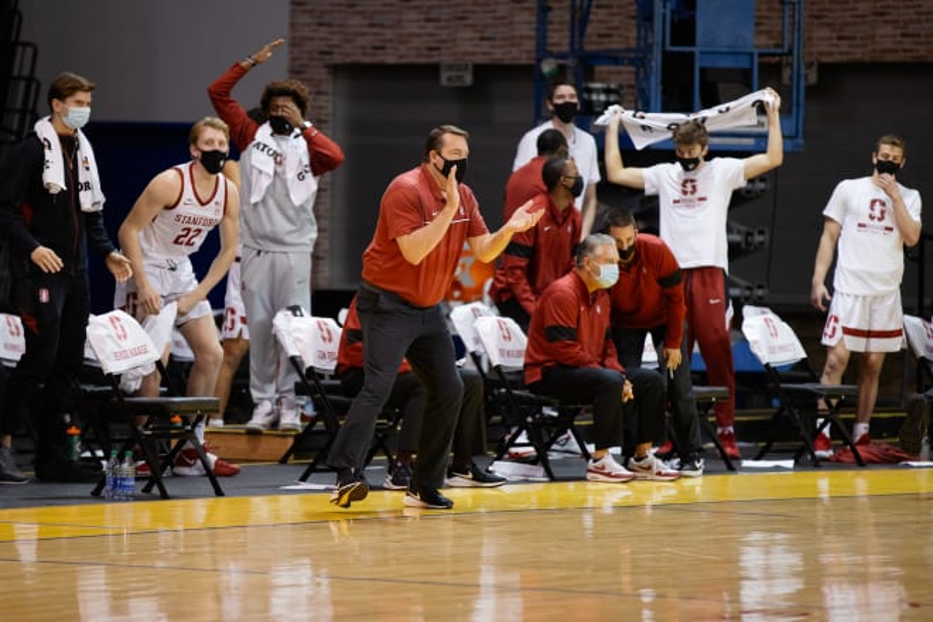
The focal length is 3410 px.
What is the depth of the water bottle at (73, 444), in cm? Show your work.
Opposite edges: (73, 423), (75, 461)
Real span ≈ 21.4 cm
Span in the image = sqrt((75 - 73)^2 + (461 - 423)^2) = 38 px
Depth = focal length * real span / span in the image = 3410 * 21.4 / 38 = 1920.4 cm
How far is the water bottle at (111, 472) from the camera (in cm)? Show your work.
Opposite edges: (112, 451), (110, 499)
Real span ≈ 24.0 cm
Span in the image = sqrt((112 - 110)^2 + (499 - 451)^2) = 48 px
Depth = focal length * real span / span in the image = 3410 * 24.0 / 48 = 1705.0 cm
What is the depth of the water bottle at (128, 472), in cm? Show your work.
Opposite edges: (127, 452), (127, 498)
Real span ≈ 23.1 cm
Span in the image = 498 - 452 = 46 px
Depth = focal length * real span / span in the image = 3410 * 23.1 / 46 = 1712.4 cm
